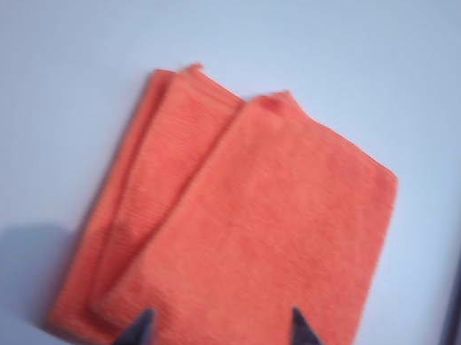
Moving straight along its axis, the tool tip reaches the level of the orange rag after 5 inches.
